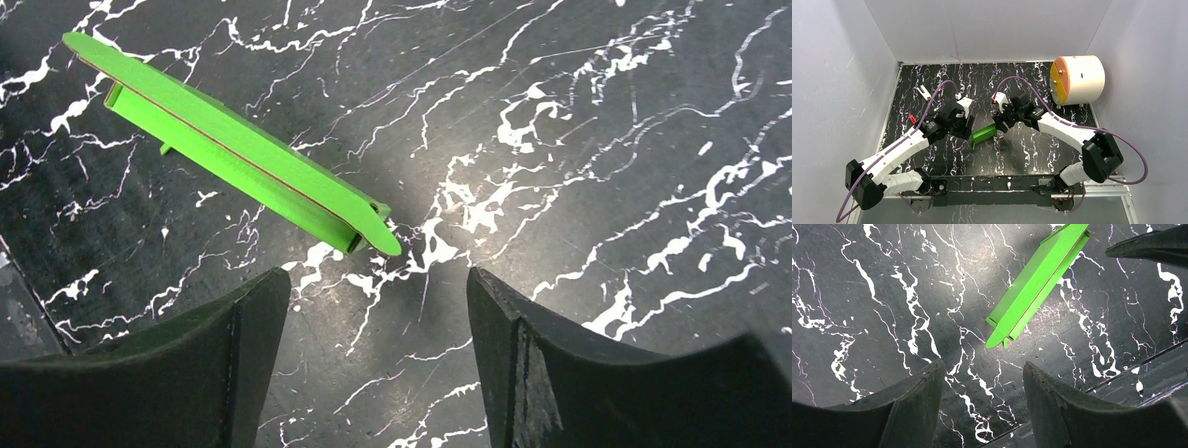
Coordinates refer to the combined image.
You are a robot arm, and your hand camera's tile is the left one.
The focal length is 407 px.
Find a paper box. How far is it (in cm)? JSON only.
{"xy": [234, 150], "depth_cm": 15.1}
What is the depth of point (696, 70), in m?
0.241
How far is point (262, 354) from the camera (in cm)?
11.8
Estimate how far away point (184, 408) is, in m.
0.073
